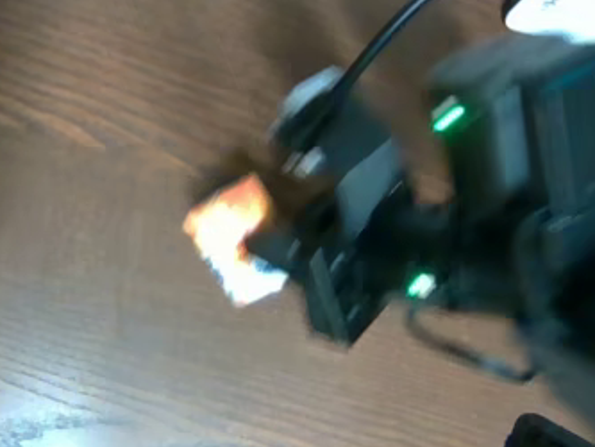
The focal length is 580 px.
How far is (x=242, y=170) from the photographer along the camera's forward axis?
17.21 inches

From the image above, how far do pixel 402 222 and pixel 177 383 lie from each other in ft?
0.686

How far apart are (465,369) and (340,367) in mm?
100

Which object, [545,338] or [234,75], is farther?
[234,75]

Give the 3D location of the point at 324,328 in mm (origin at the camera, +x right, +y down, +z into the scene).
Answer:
(14, 58, 324)

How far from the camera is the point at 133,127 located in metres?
0.420

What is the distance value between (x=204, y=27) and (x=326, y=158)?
0.204m

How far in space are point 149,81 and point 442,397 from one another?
12.91 inches

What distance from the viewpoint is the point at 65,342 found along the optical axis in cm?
39.3

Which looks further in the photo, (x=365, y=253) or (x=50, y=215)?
(x=50, y=215)

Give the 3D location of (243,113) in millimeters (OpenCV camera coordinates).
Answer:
(-42, -83, 442)

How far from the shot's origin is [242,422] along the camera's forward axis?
419 millimetres

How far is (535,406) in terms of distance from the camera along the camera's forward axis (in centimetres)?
47.8

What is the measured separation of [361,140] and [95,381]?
0.822 ft

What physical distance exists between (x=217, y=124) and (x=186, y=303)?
136 millimetres

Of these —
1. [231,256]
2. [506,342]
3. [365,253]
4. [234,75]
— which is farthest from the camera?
[506,342]

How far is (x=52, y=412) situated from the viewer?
386mm

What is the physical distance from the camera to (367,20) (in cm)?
47.6

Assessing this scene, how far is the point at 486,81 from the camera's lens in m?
0.232

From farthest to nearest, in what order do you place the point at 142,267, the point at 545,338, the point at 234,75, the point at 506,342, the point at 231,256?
the point at 506,342
the point at 234,75
the point at 142,267
the point at 231,256
the point at 545,338

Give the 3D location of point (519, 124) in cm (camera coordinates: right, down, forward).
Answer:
(8.0, -3.6, 22.6)

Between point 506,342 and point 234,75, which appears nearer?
point 234,75

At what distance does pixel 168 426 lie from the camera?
0.405 metres
